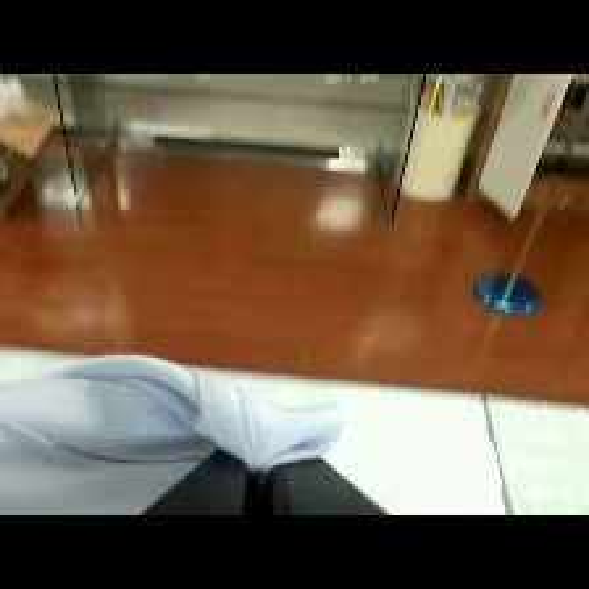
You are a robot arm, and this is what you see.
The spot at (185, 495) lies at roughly 13.9cm from the camera.
